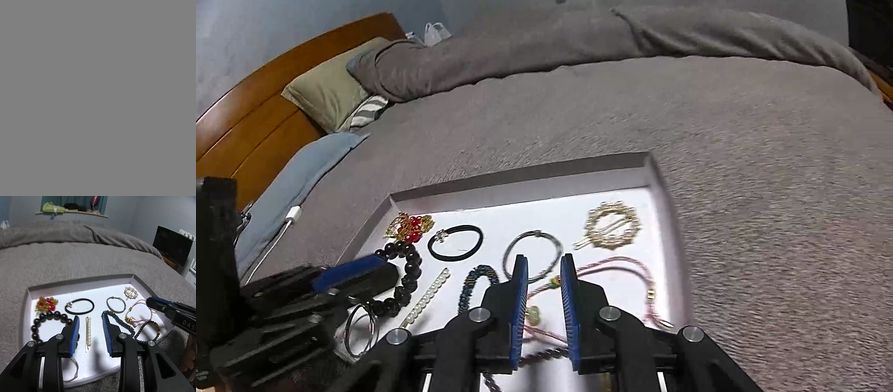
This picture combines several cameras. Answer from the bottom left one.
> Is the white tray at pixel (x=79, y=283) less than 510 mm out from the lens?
Yep.
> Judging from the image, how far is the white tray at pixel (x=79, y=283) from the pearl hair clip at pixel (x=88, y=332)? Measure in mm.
113 mm.
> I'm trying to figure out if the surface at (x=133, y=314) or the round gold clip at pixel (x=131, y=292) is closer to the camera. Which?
The surface at (x=133, y=314).
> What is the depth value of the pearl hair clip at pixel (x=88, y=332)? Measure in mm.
159 mm.
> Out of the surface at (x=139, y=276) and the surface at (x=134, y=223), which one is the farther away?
The surface at (x=134, y=223).
